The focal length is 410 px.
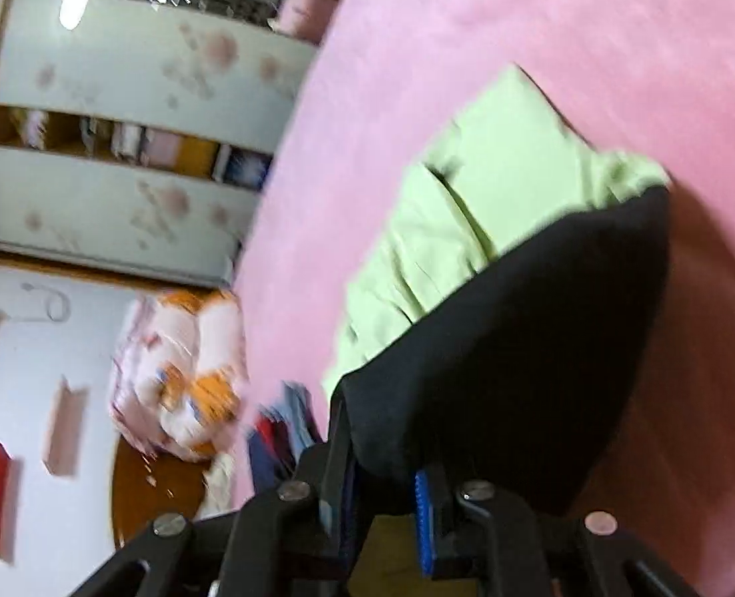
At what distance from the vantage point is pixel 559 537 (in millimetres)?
61

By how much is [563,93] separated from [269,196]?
4.540ft

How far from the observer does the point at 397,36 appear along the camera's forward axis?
70.9cm

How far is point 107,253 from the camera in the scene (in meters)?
2.251

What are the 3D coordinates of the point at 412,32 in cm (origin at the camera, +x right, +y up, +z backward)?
(8.0, 50.3, -65.2)

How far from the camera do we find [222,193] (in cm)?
227.5

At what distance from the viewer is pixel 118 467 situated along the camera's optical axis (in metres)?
1.445

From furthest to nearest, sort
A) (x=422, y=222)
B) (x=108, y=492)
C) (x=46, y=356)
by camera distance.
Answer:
1. (x=46, y=356)
2. (x=108, y=492)
3. (x=422, y=222)

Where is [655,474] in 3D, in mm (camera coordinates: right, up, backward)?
(196, -120, -210)

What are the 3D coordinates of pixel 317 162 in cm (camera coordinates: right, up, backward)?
(-13.3, 35.9, -103.5)

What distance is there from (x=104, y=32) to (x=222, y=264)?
5.456ft

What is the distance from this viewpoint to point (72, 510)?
124.4 cm

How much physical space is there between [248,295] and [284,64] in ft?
4.125

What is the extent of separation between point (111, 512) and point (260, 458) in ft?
3.823

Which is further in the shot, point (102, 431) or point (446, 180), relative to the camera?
point (102, 431)

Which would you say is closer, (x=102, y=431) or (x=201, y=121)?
(x=102, y=431)

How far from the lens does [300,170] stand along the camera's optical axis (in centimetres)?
119.6

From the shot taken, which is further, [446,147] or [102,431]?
[102,431]

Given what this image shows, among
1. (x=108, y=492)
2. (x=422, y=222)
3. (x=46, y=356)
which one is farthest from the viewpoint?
(x=46, y=356)

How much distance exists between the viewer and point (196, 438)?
147.0 centimetres

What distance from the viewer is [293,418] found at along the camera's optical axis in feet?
2.530

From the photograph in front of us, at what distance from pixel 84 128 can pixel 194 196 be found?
89.2cm

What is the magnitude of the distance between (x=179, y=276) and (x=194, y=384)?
134.9 cm
